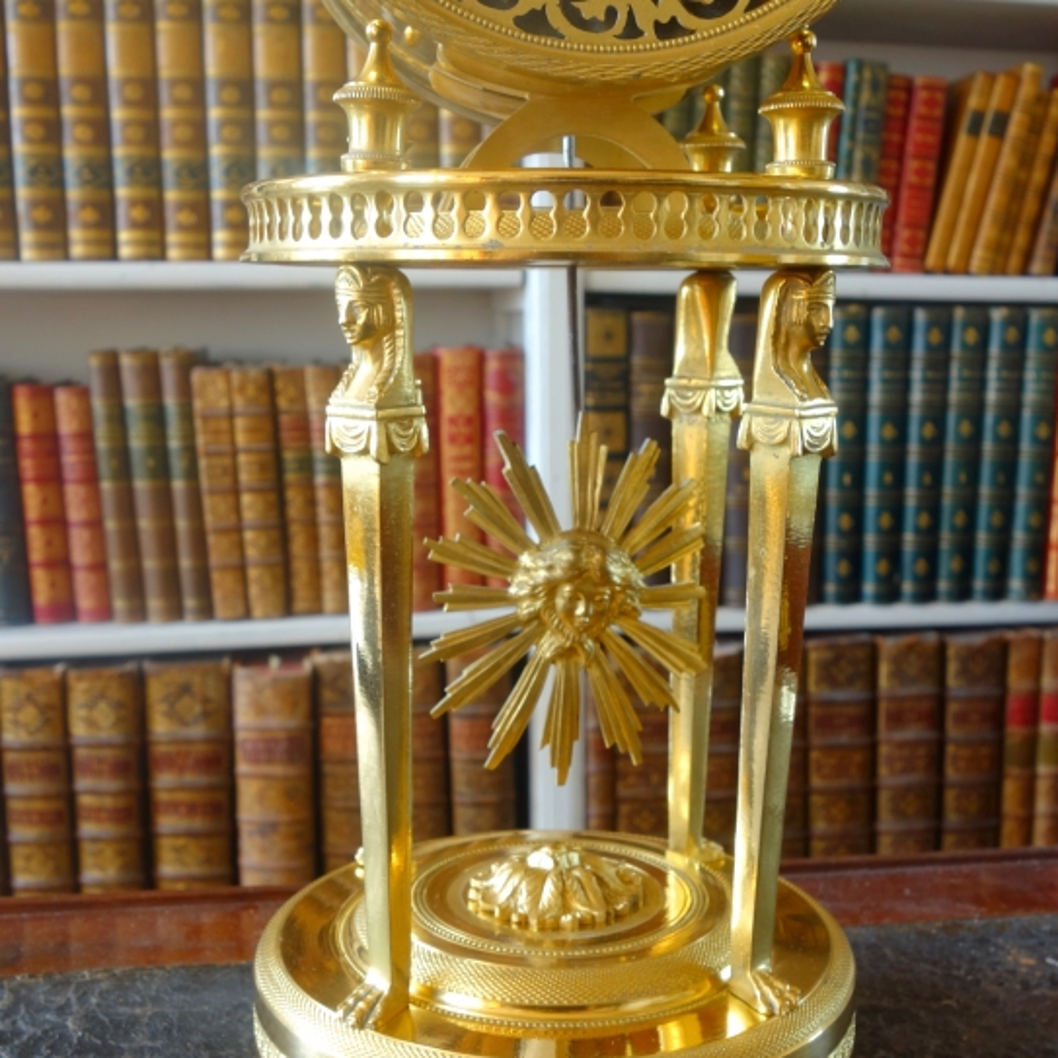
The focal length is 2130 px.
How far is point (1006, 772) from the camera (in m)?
1.411
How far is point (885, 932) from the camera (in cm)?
101.5
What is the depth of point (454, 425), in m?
1.307
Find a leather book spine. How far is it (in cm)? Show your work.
Location: (846, 454)
Opposite edges: (842, 603), (850, 302)
Size in the image = √((850 − 842)² + (603 − 302)²) = 301 px
Actual size ≈ 19.1 cm
Distance from the camera = focal length × actual size / size in the image = 2130 × 19.1 / 301 = 135.2 cm
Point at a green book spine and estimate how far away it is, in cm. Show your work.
Location: (885, 449)
Opposite edges: (877, 601), (893, 304)
Size in the image = √((893 − 877)² + (601 − 304)²) = 297 px
Actual size ≈ 18.8 cm
Distance from the camera = focal length × actual size / size in the image = 2130 × 18.8 / 297 = 134.8 cm
